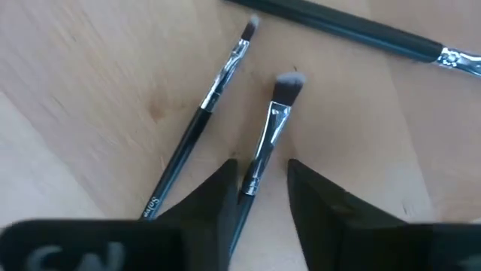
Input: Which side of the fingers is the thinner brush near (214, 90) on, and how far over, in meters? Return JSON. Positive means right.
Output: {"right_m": -0.020}
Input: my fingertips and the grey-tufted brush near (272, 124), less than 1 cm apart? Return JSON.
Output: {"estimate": false}
